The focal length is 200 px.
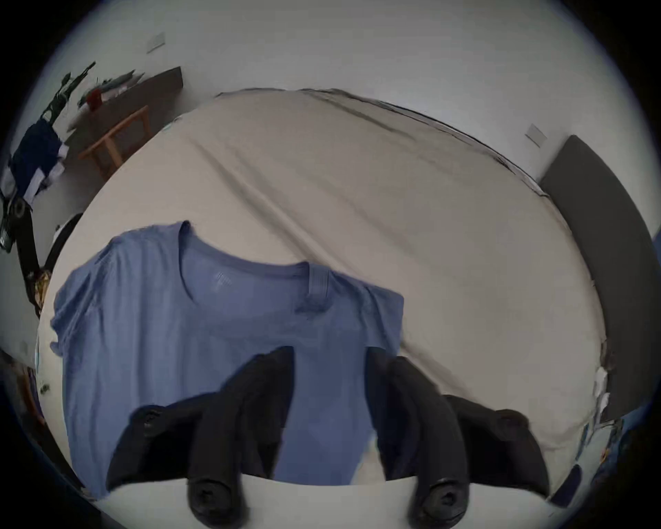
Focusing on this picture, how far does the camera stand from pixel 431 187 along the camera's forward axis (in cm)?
33.6

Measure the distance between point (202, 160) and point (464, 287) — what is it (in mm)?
512

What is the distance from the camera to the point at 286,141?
359 mm

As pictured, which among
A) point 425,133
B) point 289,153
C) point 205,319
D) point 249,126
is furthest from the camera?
point 425,133

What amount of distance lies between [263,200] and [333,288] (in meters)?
0.16

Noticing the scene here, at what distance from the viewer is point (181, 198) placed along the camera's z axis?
0.25m

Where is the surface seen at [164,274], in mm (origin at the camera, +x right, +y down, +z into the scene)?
(-195, 11, 176)

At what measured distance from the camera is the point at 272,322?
6.57 inches

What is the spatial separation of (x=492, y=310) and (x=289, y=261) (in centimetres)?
28.7

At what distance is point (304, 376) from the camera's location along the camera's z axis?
0.15m

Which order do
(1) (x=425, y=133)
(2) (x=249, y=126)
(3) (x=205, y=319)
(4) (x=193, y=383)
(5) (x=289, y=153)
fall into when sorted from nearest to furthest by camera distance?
(4) (x=193, y=383), (3) (x=205, y=319), (5) (x=289, y=153), (2) (x=249, y=126), (1) (x=425, y=133)

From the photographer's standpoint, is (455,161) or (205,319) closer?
(205,319)

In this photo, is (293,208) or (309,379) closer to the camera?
(309,379)

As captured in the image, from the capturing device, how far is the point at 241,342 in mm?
152

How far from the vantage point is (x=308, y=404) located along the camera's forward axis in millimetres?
142

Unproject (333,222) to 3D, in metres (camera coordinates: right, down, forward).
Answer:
(0.003, -0.055, 0.251)

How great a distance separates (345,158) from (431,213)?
18.9 cm

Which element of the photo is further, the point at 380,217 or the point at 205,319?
the point at 380,217

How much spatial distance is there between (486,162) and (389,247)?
71.7 cm

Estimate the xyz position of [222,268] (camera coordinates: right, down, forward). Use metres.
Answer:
(-0.118, 0.003, 0.194)

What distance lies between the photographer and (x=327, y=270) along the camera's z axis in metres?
0.20

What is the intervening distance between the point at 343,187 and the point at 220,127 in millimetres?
427

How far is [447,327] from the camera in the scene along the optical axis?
0.20 metres
